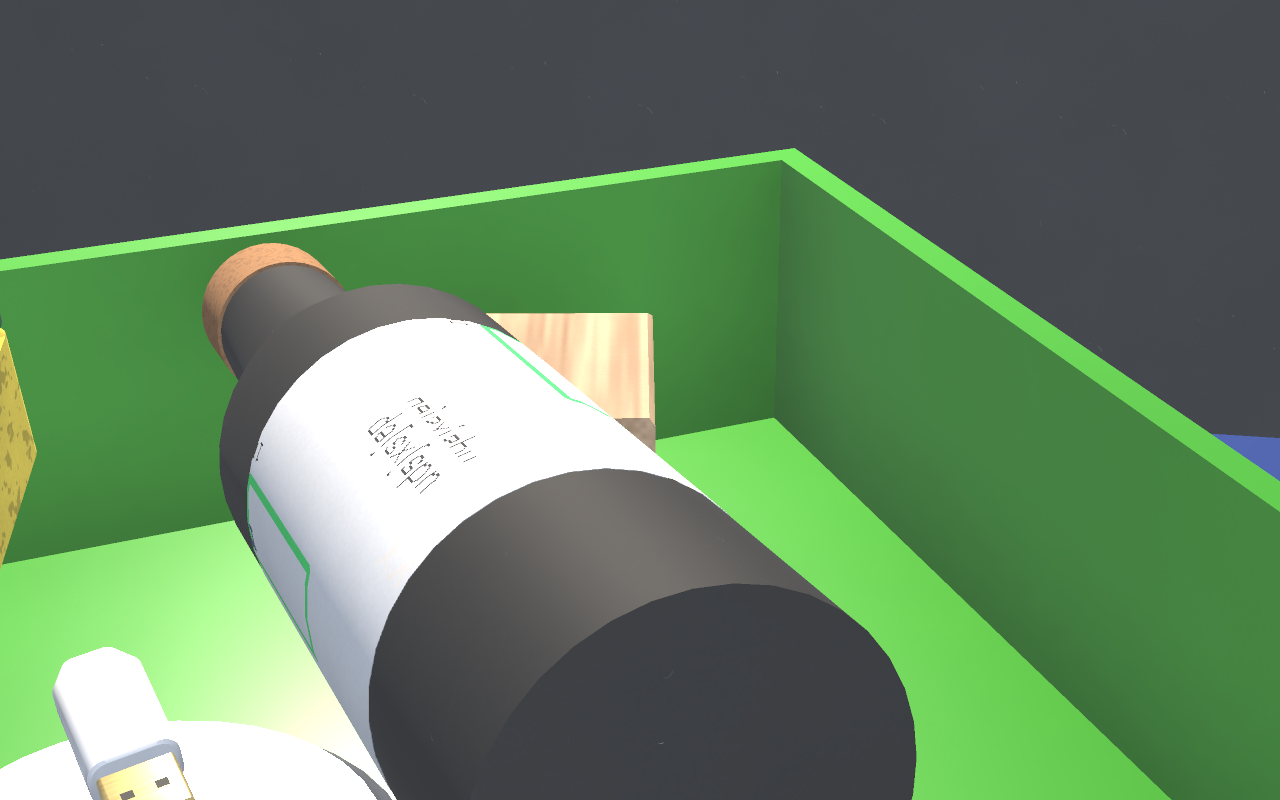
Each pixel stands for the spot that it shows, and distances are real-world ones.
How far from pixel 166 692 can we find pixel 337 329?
11.9cm

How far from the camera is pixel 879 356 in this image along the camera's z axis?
46.2 centimetres

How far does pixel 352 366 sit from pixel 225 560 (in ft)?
0.523

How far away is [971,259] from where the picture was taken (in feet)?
2.512

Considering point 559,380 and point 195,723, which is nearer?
point 559,380

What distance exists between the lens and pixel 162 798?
12.33 inches

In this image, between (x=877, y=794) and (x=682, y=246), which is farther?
(x=682, y=246)

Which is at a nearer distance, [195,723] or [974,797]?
[195,723]

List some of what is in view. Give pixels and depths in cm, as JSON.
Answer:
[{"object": "bottle", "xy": [522, 567], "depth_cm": 24.3}]

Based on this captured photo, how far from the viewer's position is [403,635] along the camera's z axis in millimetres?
253

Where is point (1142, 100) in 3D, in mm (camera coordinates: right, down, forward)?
(185, -110, 729)

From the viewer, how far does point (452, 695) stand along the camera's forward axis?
0.236 metres

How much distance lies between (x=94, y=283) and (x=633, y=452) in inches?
8.08

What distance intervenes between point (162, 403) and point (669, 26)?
0.340 meters

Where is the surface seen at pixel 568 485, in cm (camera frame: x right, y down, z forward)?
(-0.9, 1.1, 25.9)

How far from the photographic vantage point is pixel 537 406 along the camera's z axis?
28.8 centimetres

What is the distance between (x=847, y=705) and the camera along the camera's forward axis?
0.242 meters

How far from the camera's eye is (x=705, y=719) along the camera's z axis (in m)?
0.235
